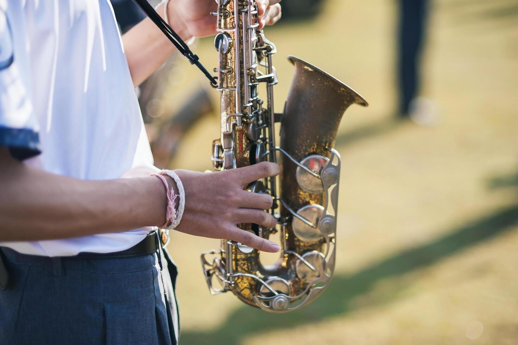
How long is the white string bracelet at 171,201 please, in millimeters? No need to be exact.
69 mm
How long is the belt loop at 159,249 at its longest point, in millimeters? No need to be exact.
54 mm
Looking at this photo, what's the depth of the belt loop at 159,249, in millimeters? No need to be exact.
1054 mm
